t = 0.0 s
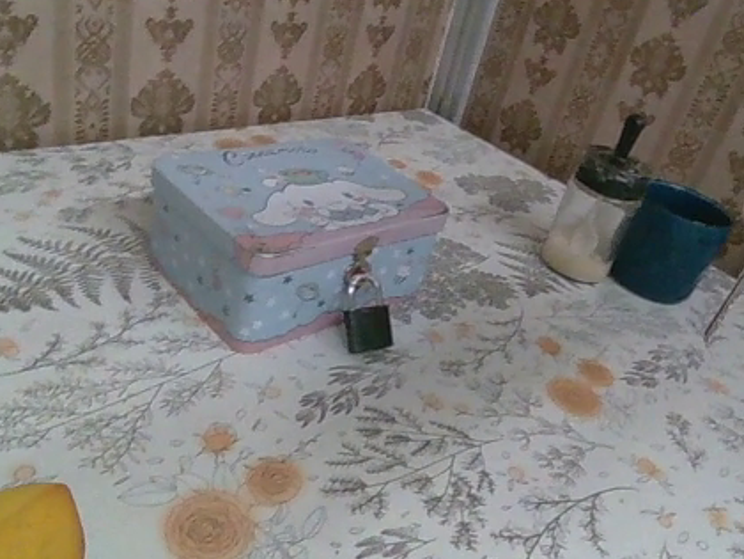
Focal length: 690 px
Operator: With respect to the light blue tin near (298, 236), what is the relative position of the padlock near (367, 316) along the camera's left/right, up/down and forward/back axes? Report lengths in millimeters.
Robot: 39 mm to the right, 51 mm down, 37 mm forward
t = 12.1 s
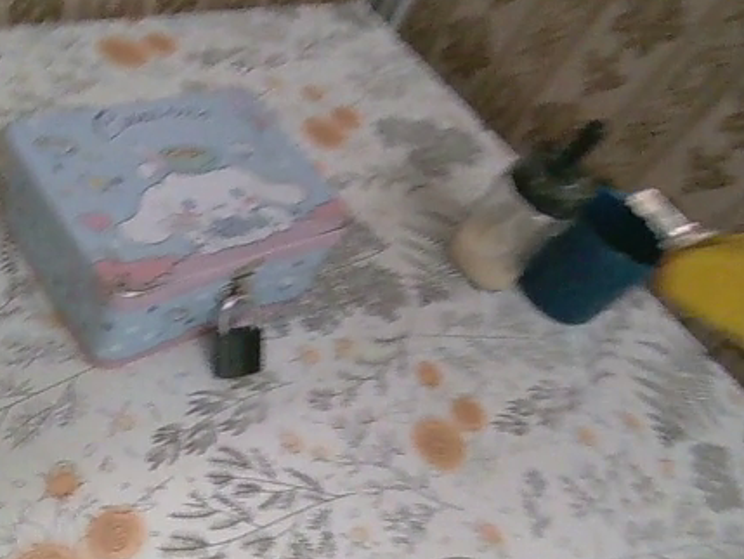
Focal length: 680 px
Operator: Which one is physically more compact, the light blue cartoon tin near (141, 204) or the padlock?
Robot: the padlock
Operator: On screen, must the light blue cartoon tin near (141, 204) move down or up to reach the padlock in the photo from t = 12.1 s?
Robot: down
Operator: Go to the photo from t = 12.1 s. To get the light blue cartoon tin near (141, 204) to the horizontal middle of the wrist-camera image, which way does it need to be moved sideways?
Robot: right
